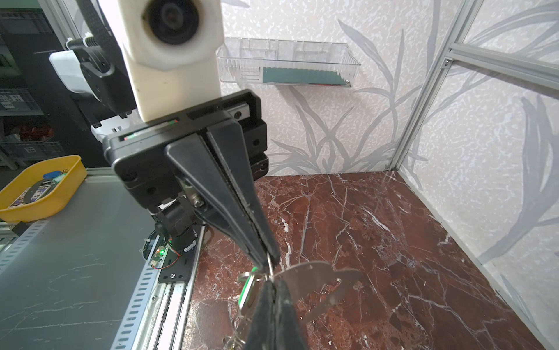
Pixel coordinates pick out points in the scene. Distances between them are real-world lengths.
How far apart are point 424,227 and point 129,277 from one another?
0.81 meters

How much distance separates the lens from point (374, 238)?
556 mm

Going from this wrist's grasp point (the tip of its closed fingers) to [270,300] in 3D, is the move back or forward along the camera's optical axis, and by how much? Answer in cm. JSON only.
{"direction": "back", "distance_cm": 1.7}

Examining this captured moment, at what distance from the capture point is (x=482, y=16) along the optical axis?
1.642ft

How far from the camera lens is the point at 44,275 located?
0.47 meters

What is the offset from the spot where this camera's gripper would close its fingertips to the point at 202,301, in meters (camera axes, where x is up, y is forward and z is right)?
(-0.210, 0.343, -0.155)

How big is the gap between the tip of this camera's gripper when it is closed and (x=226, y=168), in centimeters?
6.2

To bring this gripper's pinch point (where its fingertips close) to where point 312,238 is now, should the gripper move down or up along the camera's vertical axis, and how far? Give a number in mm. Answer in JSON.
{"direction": "down", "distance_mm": 114}

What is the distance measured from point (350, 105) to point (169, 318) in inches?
29.41

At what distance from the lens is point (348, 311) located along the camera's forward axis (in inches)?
16.73

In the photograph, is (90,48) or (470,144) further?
(470,144)

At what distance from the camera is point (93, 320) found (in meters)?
0.41

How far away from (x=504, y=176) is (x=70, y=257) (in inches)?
43.07

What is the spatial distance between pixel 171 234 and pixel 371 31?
28.29 inches

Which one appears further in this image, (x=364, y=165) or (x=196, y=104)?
(x=364, y=165)

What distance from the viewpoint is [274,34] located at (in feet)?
1.78

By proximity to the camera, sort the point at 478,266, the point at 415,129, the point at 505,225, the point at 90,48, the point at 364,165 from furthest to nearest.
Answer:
the point at 364,165 → the point at 415,129 → the point at 478,266 → the point at 505,225 → the point at 90,48

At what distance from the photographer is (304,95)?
25.46 inches

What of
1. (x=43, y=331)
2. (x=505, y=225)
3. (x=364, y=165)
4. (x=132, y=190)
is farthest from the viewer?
(x=364, y=165)

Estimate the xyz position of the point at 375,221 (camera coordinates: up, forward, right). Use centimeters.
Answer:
(-12.9, 59.9, 31.4)

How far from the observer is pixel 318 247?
0.53 m

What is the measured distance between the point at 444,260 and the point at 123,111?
0.72 m

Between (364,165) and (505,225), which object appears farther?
(364,165)

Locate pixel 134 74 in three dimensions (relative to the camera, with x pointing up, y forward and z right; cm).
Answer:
(4.5, 9.2, -6.4)

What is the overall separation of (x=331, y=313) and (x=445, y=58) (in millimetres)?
725

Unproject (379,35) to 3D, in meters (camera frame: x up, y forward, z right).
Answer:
(0.375, 0.558, 0.305)

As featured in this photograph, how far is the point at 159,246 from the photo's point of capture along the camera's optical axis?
530 mm
